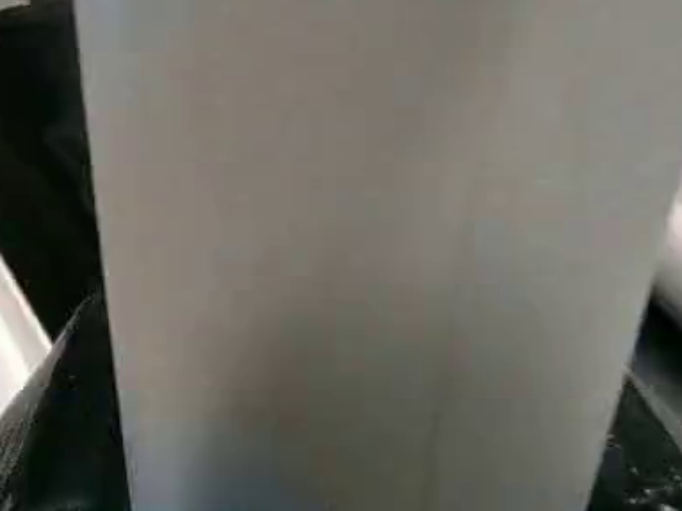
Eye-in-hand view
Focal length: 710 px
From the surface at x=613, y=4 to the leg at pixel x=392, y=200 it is 1.8 cm.
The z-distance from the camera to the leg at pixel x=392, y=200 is 5.0 cm.
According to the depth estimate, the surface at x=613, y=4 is 4.6 cm from the camera.
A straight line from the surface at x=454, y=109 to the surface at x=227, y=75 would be 1.5 cm long.
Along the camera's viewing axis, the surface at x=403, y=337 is 5.4 cm out.
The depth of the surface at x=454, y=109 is 4.7 cm.
